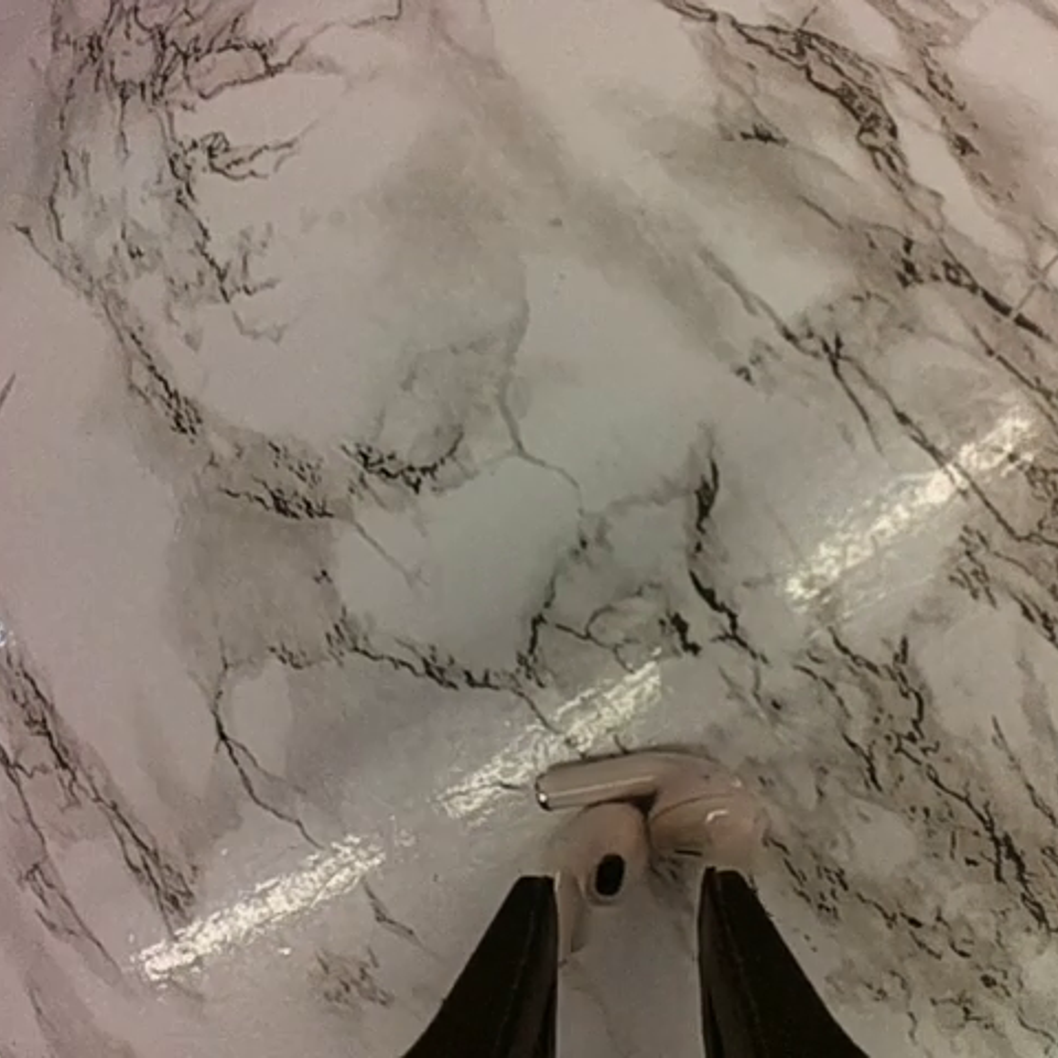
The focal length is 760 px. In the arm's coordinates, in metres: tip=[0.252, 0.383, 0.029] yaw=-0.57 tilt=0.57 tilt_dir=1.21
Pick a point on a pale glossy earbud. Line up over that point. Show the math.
Pale glossy earbud: pixel (702, 814)
Going straight down, the gripper lands at: (646, 866)
Error right in the picture ≈ 0.008 m
Error up in the picture ≈ 0.009 m
Picture right, in the arm's axes = (cos(yaw), sin(yaw)) = (cos(-0.57), sin(-0.57)) = (0.842, -0.540)
Picture up, in the arm's axes = (-sin(yaw), cos(yaw)) = (0.540, 0.842)
Move = error right * picture right + error up * picture up = 0.008 * (0.842, -0.540) + 0.009 * (0.540, 0.842) = (0.012, 0.003) m
Goal = tip + move = (0.252, 0.383) + (0.012, 0.003) = (0.264, 0.386) m
Length of the move = sqrt(0.012^2 + 0.003^2) = 0.012 m
Lined up already (within 0.02 m)? 0.012 < 0.02, so yes
